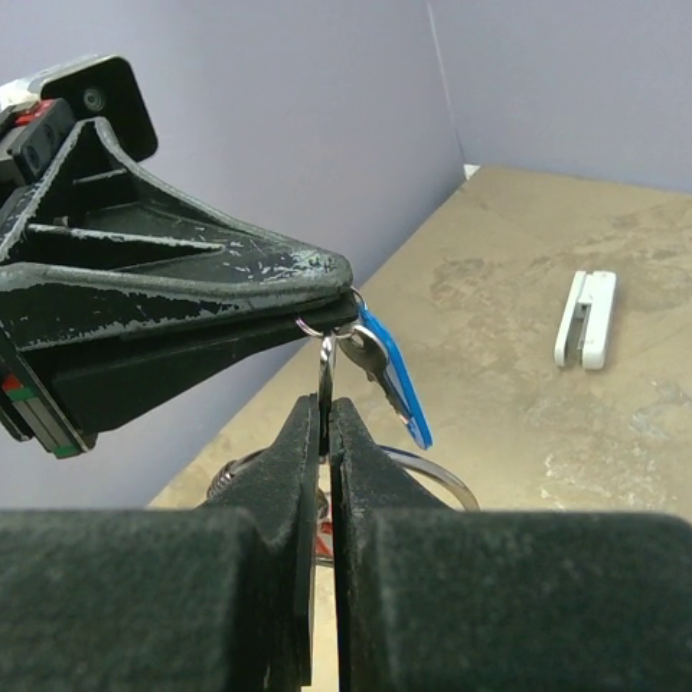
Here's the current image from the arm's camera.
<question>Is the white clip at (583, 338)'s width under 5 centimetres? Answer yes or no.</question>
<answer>yes</answer>
